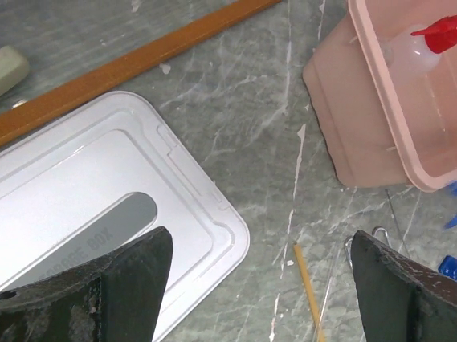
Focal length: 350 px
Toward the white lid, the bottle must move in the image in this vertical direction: down.
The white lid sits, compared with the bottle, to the left in the photo.
